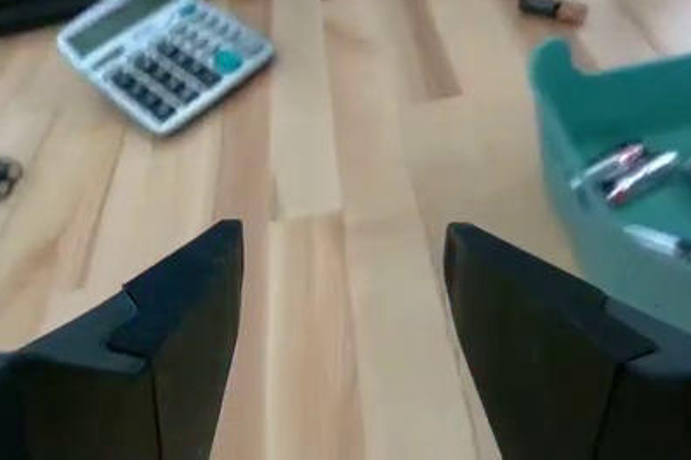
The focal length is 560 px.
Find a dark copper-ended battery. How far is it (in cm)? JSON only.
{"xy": [542, 6], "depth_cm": 41.4}
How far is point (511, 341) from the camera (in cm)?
7.9
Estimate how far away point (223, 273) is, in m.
0.082
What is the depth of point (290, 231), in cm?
32.9
